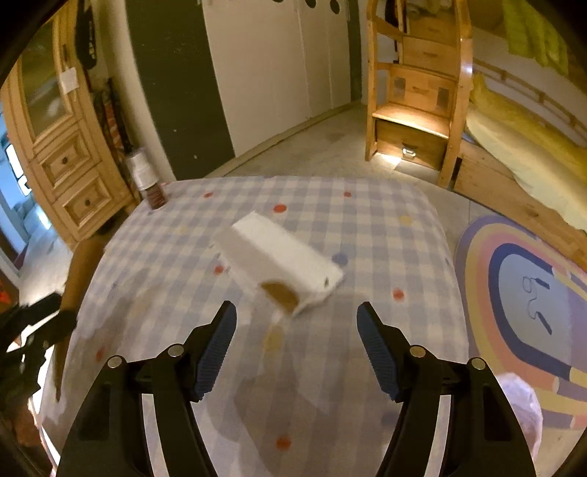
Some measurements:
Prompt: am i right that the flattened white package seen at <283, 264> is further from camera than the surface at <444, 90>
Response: No

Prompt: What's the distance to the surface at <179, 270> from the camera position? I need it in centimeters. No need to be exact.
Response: About 21 cm

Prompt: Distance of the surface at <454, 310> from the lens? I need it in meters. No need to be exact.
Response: About 0.16 m

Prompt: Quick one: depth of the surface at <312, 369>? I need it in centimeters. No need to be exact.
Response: About 14 cm

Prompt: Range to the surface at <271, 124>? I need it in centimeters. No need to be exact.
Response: About 128 cm

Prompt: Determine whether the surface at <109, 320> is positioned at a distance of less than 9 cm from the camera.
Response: No

